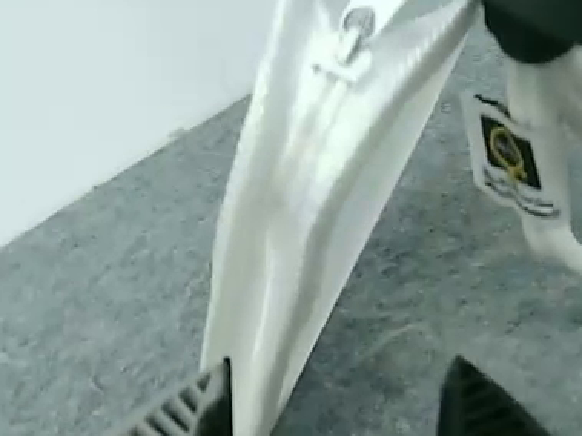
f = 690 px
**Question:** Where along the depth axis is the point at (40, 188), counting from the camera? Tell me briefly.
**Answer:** Along the camera's viewing axis, the point at (40, 188) is 44.3 cm out.

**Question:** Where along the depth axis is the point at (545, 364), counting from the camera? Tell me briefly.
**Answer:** Along the camera's viewing axis, the point at (545, 364) is 24.1 cm out.

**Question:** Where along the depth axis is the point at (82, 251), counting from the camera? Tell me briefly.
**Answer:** Along the camera's viewing axis, the point at (82, 251) is 38.3 cm out.

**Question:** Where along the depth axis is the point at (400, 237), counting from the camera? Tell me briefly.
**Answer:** Along the camera's viewing axis, the point at (400, 237) is 30.4 cm out.

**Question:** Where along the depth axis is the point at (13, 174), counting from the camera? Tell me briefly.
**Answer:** Along the camera's viewing axis, the point at (13, 174) is 43.1 cm out.

